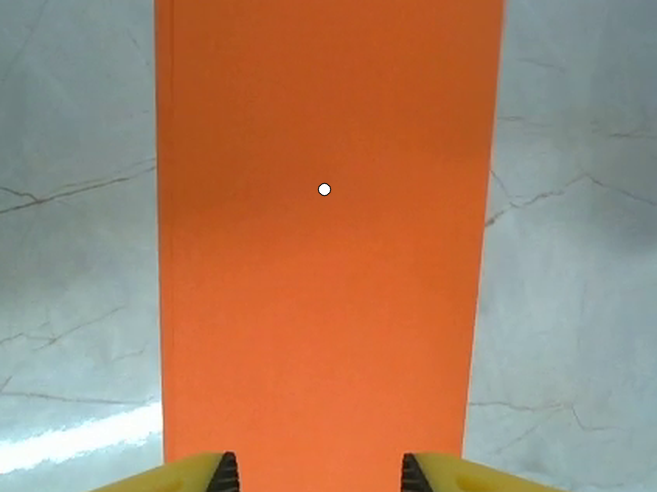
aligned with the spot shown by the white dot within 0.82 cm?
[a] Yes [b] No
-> [b]
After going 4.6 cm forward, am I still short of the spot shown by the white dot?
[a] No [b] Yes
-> [b]
